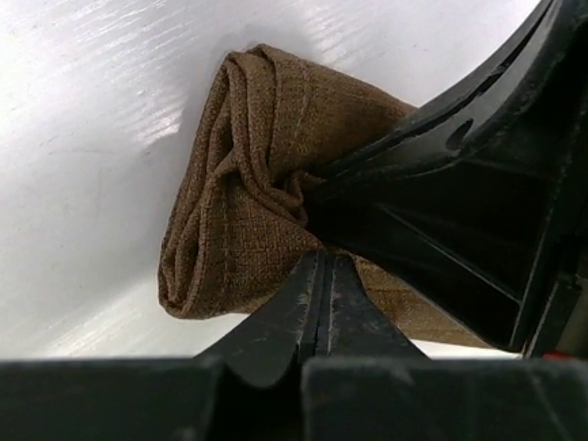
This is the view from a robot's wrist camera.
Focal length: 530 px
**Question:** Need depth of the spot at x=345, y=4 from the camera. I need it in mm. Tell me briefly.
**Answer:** Roughly 171 millimeters from the viewpoint.

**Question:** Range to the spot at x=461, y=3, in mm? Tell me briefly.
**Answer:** Around 195 millimeters.

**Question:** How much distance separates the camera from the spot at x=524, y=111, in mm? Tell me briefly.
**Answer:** Approximately 89 millimeters.

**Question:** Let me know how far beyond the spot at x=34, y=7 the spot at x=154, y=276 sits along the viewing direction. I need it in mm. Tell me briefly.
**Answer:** Looks like 39 millimeters.

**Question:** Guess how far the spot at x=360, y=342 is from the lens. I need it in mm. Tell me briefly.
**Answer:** 83 millimeters from the camera.

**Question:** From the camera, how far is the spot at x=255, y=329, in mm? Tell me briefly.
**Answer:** Depth: 92 millimeters.

